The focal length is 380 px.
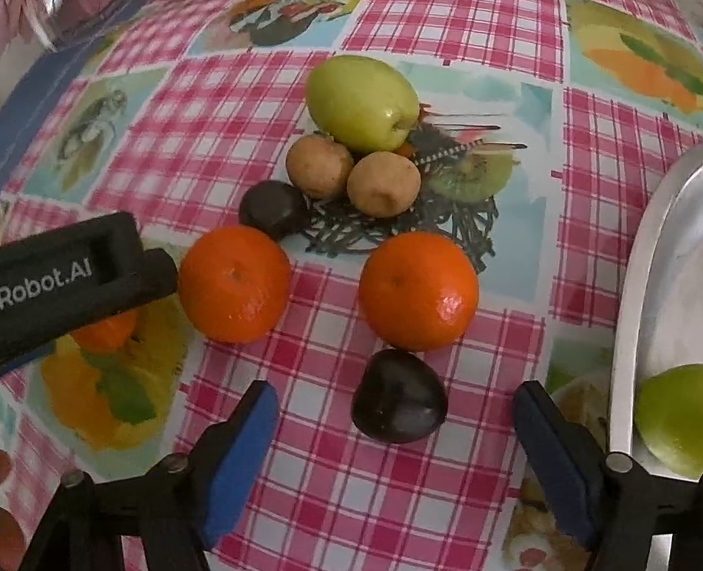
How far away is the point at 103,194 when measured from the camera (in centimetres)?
18.7

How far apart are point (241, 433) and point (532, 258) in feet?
0.371

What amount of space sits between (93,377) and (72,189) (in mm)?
131

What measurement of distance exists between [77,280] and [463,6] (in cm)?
24.0

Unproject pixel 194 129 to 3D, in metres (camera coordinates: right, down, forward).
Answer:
(-0.089, -0.085, 0.186)

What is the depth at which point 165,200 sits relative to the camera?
172mm

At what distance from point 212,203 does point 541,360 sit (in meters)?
0.151

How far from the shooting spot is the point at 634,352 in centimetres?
8.1

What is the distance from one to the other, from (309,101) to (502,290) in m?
0.105

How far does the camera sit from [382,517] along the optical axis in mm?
110

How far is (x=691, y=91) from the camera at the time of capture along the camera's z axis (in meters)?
0.136

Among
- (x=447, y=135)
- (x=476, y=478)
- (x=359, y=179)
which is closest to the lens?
(x=476, y=478)

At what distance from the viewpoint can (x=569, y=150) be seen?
0.140m

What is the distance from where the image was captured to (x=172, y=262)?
13.9cm

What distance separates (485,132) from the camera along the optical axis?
151 millimetres

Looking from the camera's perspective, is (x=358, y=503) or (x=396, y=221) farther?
(x=396, y=221)

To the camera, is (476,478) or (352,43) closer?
(476,478)

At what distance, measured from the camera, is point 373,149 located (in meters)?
0.139

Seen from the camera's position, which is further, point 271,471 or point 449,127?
point 449,127

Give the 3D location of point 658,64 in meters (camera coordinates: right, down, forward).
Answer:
(0.182, -0.138, 0.145)

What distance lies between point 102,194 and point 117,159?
2.5 cm

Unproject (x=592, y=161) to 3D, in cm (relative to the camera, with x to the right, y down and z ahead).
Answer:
(10.4, -5.5, 13.6)

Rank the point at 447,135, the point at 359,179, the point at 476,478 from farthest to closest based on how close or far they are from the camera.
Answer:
the point at 447,135 > the point at 359,179 > the point at 476,478
